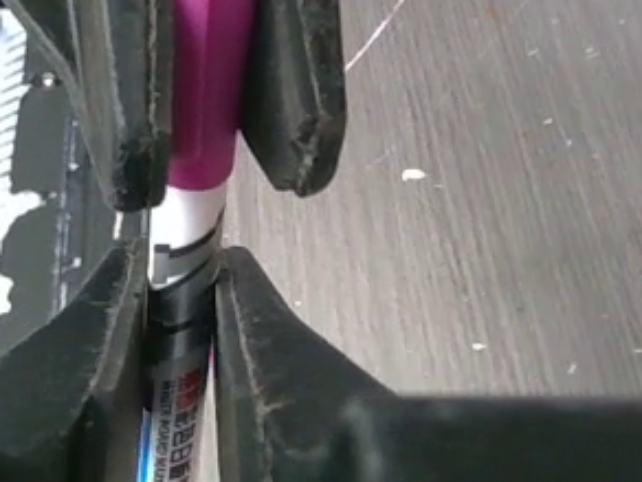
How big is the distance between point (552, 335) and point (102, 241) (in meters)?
0.221

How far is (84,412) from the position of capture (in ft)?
0.244

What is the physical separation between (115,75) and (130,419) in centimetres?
4.2

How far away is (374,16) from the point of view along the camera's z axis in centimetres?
41.6

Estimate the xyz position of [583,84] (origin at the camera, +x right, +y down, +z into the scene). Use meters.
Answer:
(0.103, -0.063, 0.356)

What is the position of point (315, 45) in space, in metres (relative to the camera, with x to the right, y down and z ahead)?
(-0.001, -0.021, 0.094)

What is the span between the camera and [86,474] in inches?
2.46

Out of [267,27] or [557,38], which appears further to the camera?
[557,38]

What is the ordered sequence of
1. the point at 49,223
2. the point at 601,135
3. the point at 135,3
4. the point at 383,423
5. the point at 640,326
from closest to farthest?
the point at 383,423
the point at 135,3
the point at 640,326
the point at 601,135
the point at 49,223

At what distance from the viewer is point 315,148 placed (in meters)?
0.095

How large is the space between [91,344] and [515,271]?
0.260 metres

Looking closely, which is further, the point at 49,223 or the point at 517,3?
the point at 49,223

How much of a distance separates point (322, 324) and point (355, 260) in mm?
30

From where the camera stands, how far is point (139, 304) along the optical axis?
0.113 m

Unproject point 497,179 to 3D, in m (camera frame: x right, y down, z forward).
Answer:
(0.069, -0.025, 0.355)

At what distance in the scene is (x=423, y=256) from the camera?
35.5 cm

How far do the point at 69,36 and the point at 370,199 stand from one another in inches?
10.39

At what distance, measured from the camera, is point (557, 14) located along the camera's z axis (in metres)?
0.374

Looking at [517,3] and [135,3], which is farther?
[517,3]

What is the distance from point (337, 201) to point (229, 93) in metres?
0.283

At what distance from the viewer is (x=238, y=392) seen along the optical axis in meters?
0.085

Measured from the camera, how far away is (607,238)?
12.91 inches

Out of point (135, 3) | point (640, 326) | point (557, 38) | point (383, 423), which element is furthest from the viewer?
point (557, 38)
